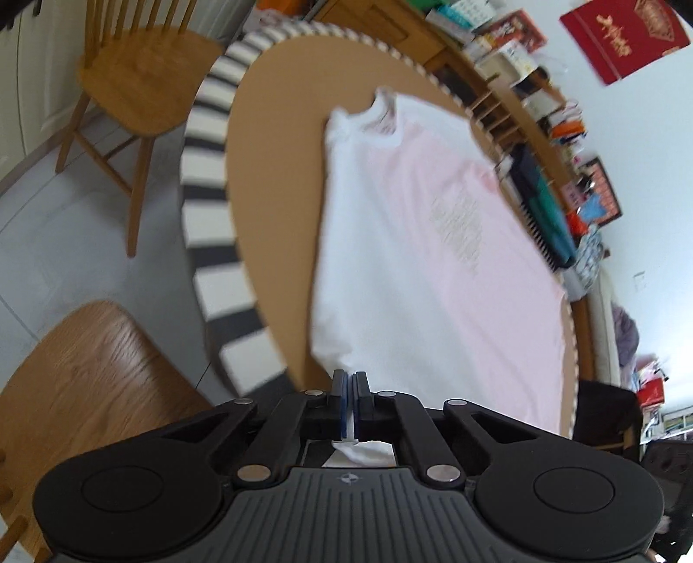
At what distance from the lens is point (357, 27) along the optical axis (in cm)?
80.0

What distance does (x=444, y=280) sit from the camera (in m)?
0.309

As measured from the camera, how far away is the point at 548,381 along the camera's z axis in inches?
16.97

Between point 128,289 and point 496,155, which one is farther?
point 128,289

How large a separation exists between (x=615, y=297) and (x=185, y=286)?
2216mm

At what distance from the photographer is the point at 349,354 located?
0.208 m

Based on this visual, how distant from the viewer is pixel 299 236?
0.710ft

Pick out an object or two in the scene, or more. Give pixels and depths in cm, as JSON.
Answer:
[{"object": "shirt", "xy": [433, 260], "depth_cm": 30.8}]

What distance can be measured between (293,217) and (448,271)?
0.174m

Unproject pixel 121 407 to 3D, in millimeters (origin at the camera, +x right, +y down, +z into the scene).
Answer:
(-312, 144, 346)

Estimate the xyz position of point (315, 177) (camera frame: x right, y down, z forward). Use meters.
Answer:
(-0.028, -0.099, 0.245)

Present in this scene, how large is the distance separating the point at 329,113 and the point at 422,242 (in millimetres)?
161

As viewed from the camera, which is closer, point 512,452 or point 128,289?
point 512,452

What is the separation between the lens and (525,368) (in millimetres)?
379

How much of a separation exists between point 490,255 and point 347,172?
0.798ft

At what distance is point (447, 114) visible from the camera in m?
0.520

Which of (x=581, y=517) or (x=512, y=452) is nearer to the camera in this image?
(x=581, y=517)

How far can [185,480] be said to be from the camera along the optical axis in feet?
0.182
